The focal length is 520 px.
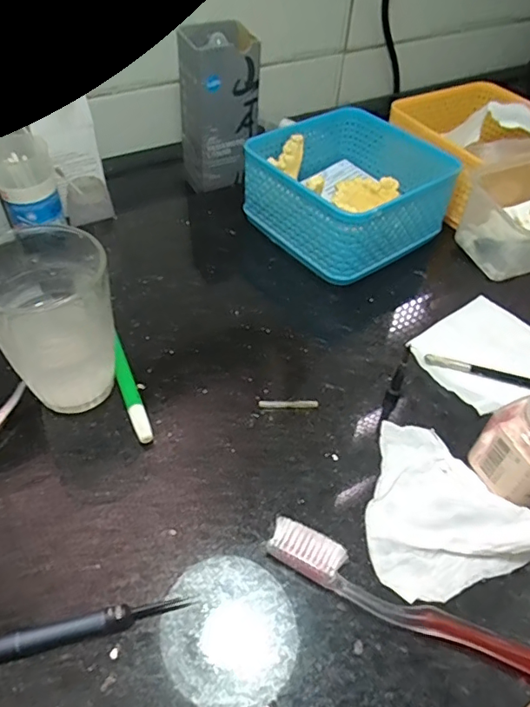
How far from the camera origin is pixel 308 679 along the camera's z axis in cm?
22.3

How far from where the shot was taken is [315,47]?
0.619m

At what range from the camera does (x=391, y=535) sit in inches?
10.43

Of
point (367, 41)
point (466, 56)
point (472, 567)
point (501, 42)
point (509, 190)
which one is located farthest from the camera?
point (466, 56)

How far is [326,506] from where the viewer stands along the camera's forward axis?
277mm

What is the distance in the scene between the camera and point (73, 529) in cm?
26.2

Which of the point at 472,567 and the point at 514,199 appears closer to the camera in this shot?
the point at 472,567

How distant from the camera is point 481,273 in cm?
41.3

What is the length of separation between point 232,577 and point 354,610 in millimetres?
59

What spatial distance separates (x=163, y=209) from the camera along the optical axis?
0.468 meters

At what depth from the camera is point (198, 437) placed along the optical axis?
0.301 metres

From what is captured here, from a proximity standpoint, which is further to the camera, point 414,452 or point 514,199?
point 514,199

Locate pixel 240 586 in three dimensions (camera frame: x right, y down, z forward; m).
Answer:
(-0.012, 0.111, 0.247)

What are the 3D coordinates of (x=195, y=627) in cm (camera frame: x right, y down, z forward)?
(-3.1, 12.3, 23.5)

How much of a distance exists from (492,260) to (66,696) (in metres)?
0.389

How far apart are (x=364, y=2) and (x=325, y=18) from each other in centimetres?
5.1

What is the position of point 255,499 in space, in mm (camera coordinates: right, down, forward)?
(-5, 78, 278)

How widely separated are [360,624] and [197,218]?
1.099 ft

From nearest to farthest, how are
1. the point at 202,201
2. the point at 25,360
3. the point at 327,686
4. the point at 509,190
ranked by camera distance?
1. the point at 327,686
2. the point at 25,360
3. the point at 509,190
4. the point at 202,201

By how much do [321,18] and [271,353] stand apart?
459 mm

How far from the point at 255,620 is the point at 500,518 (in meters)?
0.131

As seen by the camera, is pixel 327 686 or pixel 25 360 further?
pixel 25 360

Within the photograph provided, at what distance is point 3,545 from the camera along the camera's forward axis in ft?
0.836
